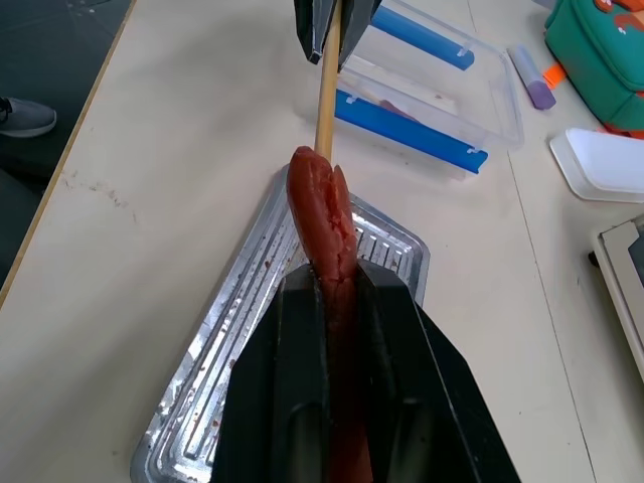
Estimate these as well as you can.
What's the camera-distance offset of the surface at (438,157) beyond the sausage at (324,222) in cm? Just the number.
28.5

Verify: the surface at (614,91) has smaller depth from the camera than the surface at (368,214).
Nope

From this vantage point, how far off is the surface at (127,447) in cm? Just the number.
19.1

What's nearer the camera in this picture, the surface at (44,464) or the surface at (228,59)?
surface at (44,464)

